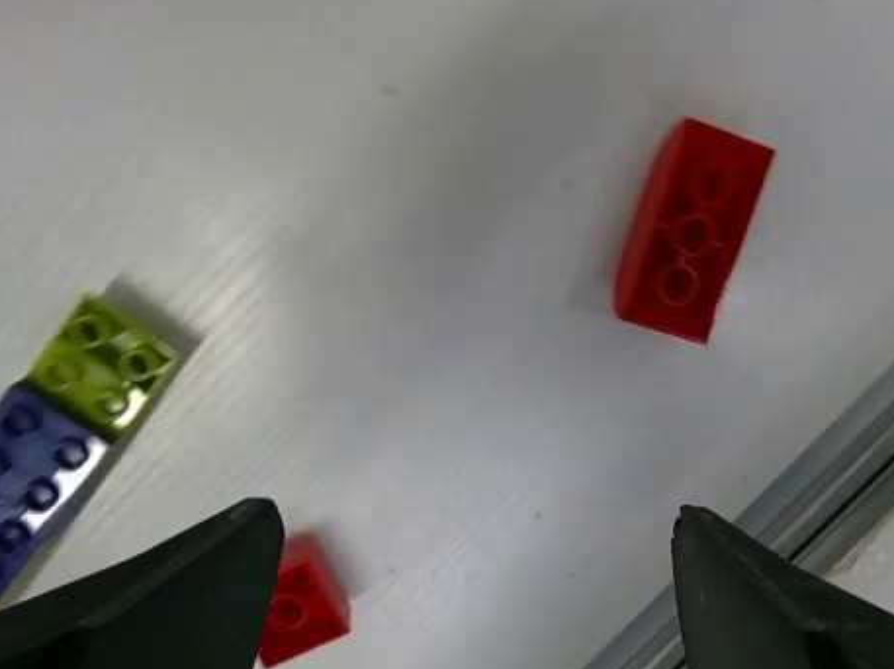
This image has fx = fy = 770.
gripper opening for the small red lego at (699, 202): 1.3 inches
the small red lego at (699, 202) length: 2.4 inches
